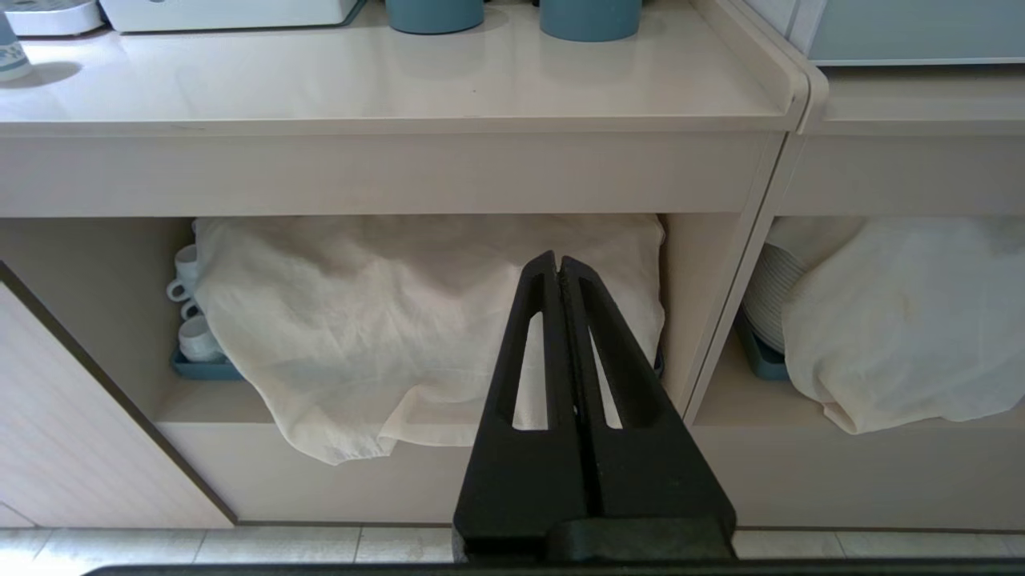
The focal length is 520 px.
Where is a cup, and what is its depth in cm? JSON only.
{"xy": [197, 342], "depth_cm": 83.2}
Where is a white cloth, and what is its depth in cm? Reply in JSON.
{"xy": [357, 302], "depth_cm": 76.5}
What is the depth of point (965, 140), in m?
0.460
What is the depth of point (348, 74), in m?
0.534
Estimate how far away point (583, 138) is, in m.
0.464
